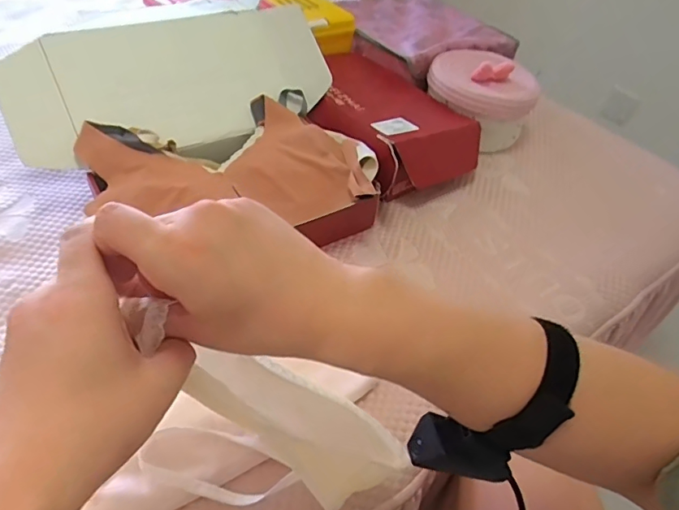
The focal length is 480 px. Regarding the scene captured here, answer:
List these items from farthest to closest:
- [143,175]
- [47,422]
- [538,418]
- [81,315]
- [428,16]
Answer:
[428,16] > [143,175] > [538,418] > [81,315] > [47,422]

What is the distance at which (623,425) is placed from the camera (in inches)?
12.25

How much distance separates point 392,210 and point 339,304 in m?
0.528

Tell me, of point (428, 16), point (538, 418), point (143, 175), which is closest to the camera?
point (538, 418)

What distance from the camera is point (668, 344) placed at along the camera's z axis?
1.380 m

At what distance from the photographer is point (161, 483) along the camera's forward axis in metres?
0.428

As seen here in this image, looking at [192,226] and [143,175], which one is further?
[143,175]

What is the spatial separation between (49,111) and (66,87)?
4.4 cm

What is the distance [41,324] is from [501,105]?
79.7 centimetres

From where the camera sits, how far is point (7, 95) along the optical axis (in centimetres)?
63.9

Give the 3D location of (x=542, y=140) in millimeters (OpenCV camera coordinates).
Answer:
(399, -225, 950)

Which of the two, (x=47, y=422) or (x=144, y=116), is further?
(x=144, y=116)

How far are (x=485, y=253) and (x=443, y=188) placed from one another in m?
0.164

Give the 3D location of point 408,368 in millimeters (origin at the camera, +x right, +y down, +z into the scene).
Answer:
(38, 61, 261)

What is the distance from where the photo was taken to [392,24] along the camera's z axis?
1.034 metres

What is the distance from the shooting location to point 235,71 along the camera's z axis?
0.763 metres

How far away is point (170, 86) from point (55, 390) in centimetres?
62.9

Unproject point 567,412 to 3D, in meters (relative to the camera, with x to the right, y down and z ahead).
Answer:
(0.127, 0.088, 0.270)

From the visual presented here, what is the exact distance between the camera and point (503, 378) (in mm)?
270

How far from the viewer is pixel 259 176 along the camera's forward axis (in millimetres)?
661

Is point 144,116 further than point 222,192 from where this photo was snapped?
Yes

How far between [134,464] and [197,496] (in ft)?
0.208

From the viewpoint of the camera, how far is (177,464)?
44.1cm
